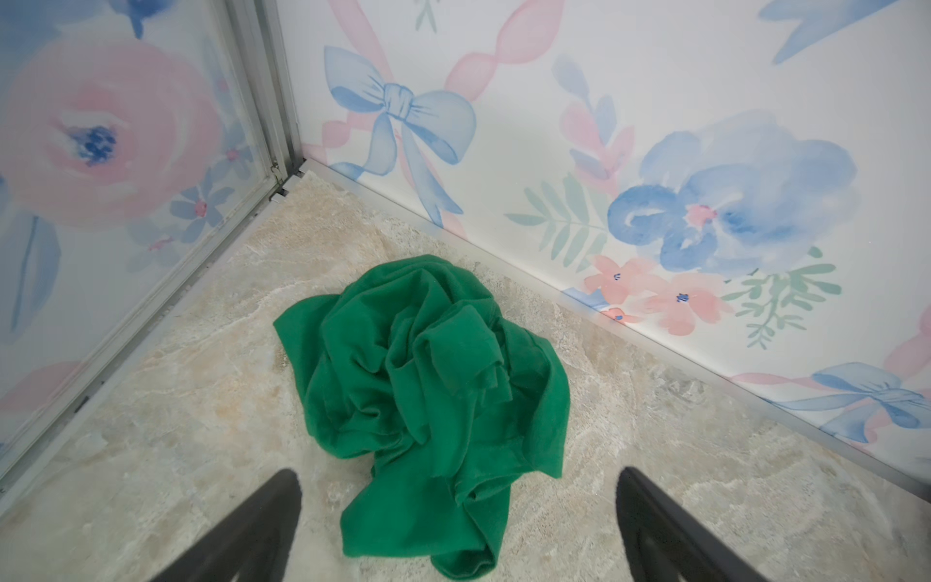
viewer distance to the green cloth at x=431, y=384:
19 centimetres
the green cloth at x=431, y=384 left or right of hand:
left
